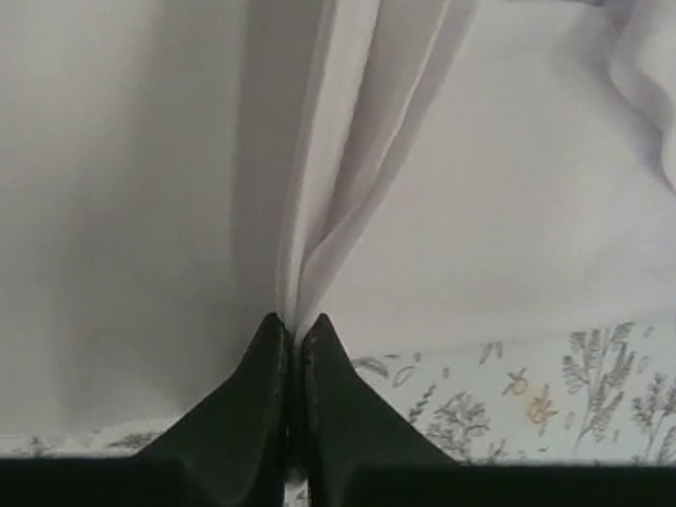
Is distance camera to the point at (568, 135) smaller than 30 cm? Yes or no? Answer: Yes
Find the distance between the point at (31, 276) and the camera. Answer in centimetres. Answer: 17.2 cm
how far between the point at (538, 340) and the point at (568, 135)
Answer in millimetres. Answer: 70 mm
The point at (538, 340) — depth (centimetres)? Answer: 25.8 cm
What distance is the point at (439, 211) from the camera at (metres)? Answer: 0.222 m
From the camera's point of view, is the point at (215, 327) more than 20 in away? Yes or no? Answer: No
